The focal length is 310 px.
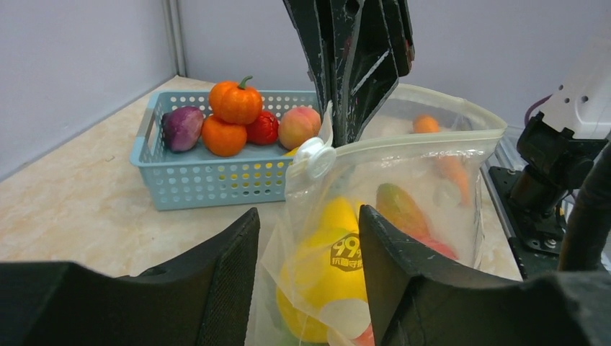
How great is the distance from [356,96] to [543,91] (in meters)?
0.71

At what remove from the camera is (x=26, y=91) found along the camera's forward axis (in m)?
0.46

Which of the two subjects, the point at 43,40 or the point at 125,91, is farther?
the point at 125,91

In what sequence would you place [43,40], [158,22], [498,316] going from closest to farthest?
[498,316], [43,40], [158,22]

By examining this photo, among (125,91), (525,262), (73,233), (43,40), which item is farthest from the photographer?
(125,91)

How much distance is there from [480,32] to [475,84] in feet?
0.37

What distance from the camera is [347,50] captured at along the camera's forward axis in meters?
0.17

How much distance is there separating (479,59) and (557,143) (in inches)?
13.65

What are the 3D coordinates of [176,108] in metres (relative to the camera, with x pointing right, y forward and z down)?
(-0.209, 0.485, -0.101)

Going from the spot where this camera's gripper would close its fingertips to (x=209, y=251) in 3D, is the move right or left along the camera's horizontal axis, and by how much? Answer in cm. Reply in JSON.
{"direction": "left", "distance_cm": 3.0}

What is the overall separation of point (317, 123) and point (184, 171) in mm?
236

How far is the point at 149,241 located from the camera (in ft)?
1.22

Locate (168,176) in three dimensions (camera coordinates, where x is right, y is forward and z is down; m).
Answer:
(-0.171, 0.374, 0.005)

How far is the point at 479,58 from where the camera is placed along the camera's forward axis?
0.67 metres

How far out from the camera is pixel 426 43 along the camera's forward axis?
2.220 ft

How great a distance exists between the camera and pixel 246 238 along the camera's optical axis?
11.8 centimetres

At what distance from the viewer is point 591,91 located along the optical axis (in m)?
0.36

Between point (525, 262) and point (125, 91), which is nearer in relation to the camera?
point (525, 262)

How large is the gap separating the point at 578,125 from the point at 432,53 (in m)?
0.37

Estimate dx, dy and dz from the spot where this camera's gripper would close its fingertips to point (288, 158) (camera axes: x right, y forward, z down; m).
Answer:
(-0.028, 0.252, -0.038)

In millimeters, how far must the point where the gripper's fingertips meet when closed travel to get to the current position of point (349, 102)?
69

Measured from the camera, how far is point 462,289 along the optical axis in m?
0.05

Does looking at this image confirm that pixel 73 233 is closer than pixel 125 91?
Yes

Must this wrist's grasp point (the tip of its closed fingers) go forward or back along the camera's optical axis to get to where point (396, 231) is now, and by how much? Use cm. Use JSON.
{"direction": "back", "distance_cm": 3.8}

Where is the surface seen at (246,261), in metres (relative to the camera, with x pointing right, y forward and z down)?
(-0.024, 0.117, 0.033)

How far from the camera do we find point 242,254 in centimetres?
11.1

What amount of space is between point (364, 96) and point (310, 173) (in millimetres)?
94
